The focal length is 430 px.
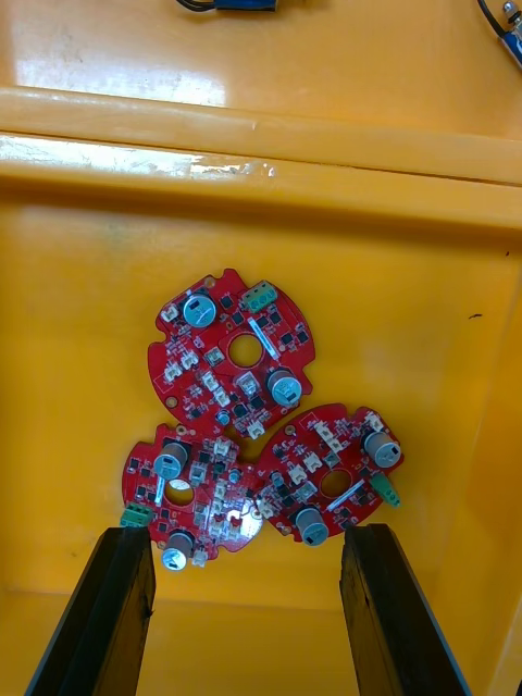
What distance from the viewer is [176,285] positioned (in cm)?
23.4

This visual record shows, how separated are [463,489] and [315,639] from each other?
0.464ft

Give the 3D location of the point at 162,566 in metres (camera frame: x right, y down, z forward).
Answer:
(-0.060, 0.155, 0.288)

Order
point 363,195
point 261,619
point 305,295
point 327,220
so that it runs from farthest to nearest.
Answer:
point 261,619
point 305,295
point 327,220
point 363,195

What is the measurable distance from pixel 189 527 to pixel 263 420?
8.9cm

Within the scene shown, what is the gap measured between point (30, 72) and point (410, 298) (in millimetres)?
225

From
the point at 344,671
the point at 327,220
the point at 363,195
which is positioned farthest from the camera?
the point at 344,671

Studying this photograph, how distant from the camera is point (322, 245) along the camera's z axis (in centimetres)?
22.9

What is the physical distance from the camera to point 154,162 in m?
0.158

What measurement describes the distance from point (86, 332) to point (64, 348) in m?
0.017

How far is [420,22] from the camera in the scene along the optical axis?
0.200 metres

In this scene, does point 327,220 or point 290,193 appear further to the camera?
point 327,220

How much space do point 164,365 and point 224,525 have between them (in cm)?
11.1

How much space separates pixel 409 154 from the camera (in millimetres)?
157

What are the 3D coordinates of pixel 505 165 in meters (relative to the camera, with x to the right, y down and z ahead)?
(0.095, -0.064, 0.158)

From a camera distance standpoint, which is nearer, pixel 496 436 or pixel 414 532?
pixel 496 436

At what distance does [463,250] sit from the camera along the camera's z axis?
9.09 inches

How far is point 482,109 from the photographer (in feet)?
0.692

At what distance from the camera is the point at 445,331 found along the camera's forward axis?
24.4 centimetres

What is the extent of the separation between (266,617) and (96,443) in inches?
6.73

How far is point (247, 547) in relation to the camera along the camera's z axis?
0.932ft

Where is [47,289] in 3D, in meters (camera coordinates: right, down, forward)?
(-0.112, -0.026, 0.235)

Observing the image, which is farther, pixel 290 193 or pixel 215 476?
pixel 215 476
